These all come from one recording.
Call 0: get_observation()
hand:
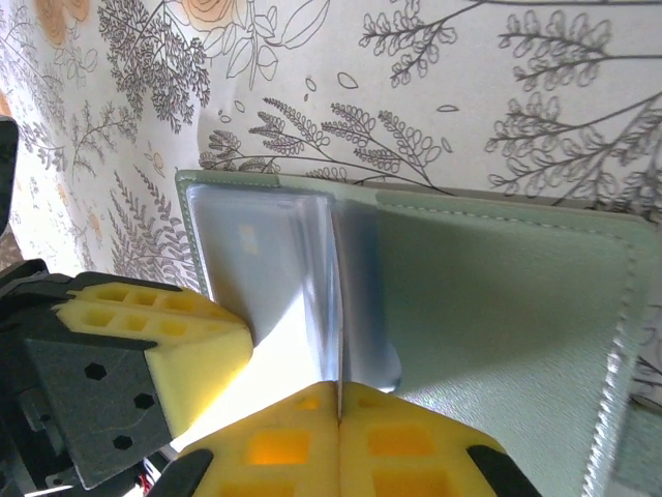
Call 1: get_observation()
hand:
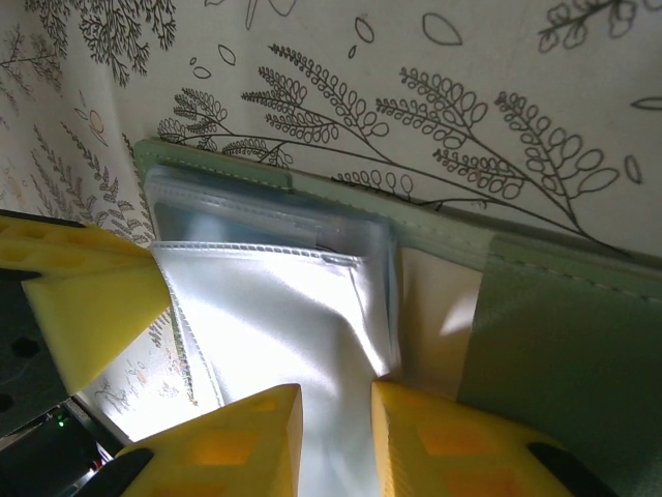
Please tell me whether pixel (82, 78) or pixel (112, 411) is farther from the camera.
pixel (112, 411)
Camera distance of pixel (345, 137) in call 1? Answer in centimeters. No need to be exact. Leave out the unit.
8
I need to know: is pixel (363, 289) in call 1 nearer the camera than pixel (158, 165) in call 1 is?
yes
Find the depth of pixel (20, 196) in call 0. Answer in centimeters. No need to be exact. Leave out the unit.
41
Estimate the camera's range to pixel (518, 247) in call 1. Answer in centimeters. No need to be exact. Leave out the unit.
6
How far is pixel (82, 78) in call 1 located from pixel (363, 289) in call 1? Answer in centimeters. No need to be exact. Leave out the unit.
12
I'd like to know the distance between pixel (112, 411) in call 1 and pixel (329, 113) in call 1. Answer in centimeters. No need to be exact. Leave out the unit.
32
